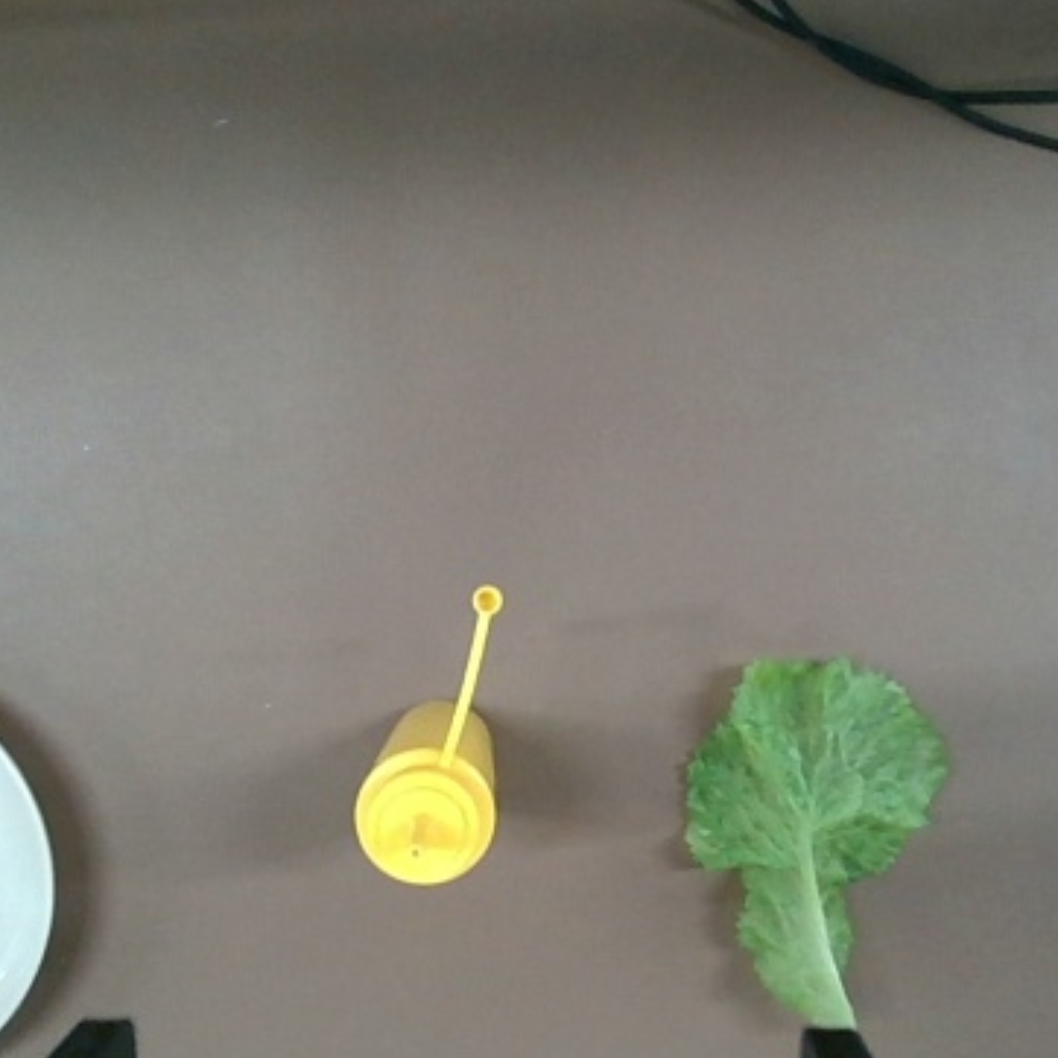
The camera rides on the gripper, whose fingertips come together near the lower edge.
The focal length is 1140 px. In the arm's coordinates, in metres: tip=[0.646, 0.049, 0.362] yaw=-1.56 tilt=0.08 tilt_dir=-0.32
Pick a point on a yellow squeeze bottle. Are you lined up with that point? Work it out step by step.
Yellow squeeze bottle: at (425, 799)
Where the gripper would land: (505, 736)
Offset right in the image ≈ -0.025 m
Offset up in the image ≈ -0.001 m
Image right, in the arm's axes = (cos(yaw), sin(yaw)) = (cos(-1.56), sin(-1.56)) = (0.011, -1.000)
Image up, in the arm's axes = (-sin(yaw), cos(yaw)) = (1.000, 0.011)
Move = offset right × image right + offset up × image up = -0.025 × (0.011, -1.000) + (-0.001) × (1.000, 0.011) = (-0.001, 0.025) m
Goal = tip + move = (0.646, 0.049) + (-0.001, 0.025) = (0.645, 0.074) m
Distance to move = √((-0.001)² + 0.025²) = 0.025 m
Lined up (within 0.02 m)? 0.025 ≥ 0.02, so no
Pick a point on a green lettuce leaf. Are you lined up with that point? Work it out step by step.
Green lettuce leaf: at (822, 770)
Where the gripper would land: (505, 736)
Offset right in the image ≈ 0.144 m
Offset up in the image ≈ -0.017 m
Image right, in the arm's axes = (cos(yaw), sin(yaw)) = (cos(-1.56), sin(-1.56)) = (0.011, -1.000)
Image up, in the arm's axes = (-sin(yaw), cos(yaw)) = (1.000, 0.011)
Move = offset right × image right + offset up × image up = 0.144 × (0.011, -1.000) + (-0.017) × (1.000, 0.011) = (-0.015, -0.144) m
Goal = tip + move = (0.646, 0.049) + (-0.015, -0.144) = (0.631, -0.095) m
Distance to move = √((-0.015)² + (-0.144)²) = 0.145 m
Lined up (within 0.02 m)? 0.145 ≥ 0.02, so no
